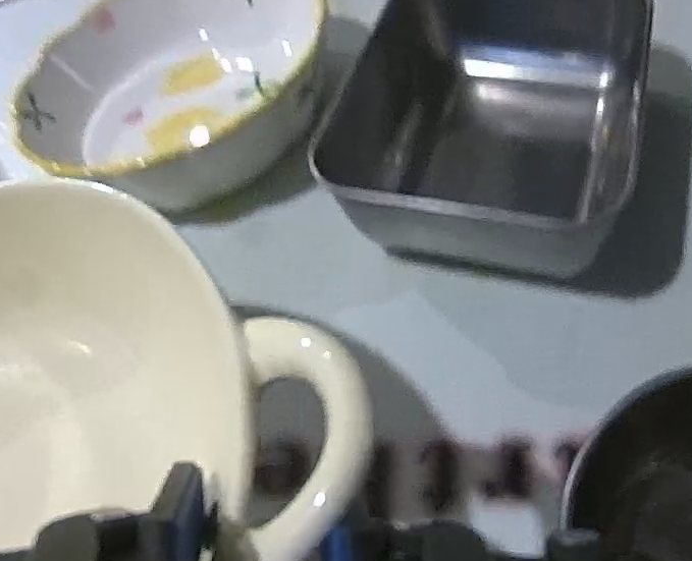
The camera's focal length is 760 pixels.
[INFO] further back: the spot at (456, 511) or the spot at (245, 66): spot at (245, 66)
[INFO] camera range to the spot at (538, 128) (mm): 299
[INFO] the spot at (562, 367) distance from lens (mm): 237
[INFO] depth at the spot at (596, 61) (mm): 305
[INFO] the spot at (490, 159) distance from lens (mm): 295
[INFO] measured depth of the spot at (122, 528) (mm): 93
